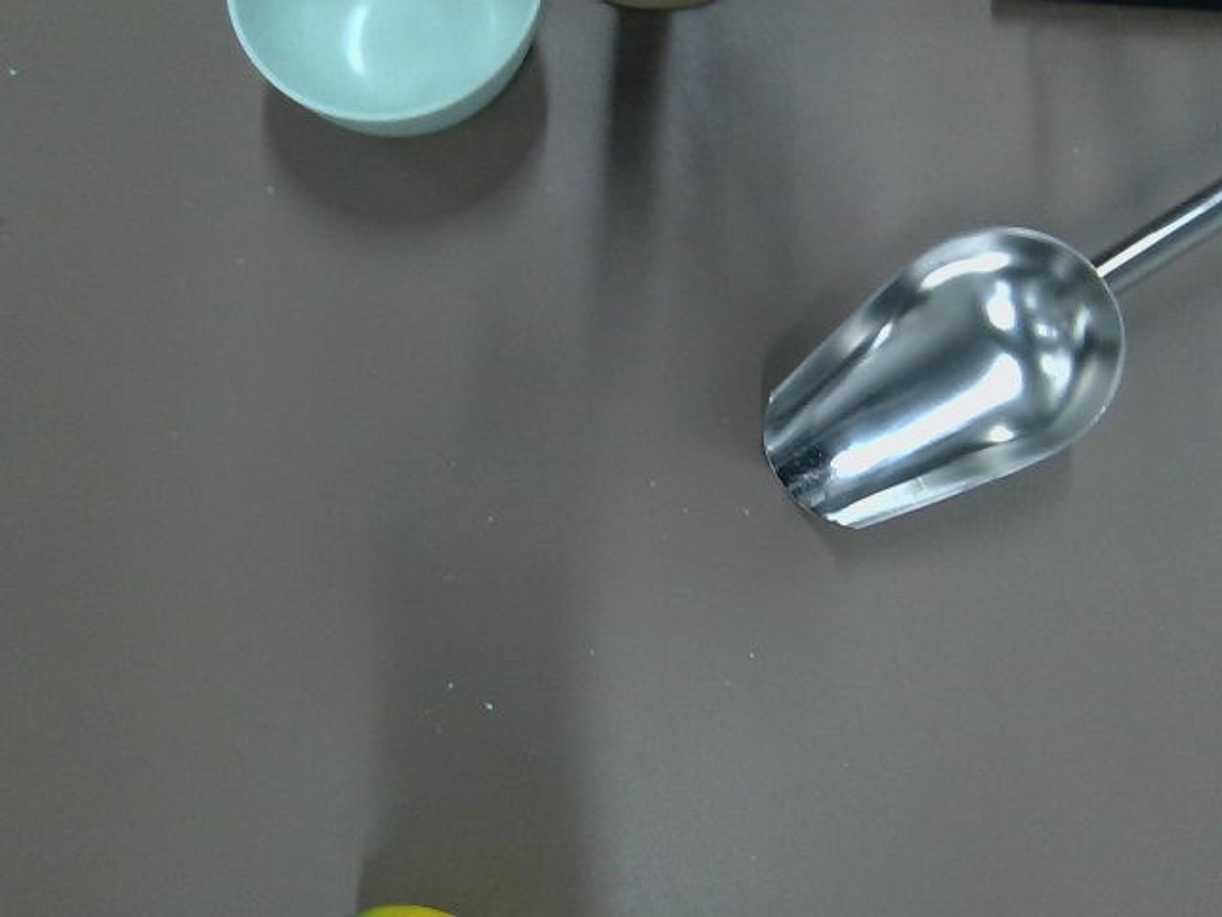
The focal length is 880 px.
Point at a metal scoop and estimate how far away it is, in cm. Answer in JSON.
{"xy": [978, 363], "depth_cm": 37.1}
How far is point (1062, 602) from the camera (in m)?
0.39
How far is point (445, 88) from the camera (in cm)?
41.0
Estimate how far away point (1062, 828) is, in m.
0.38
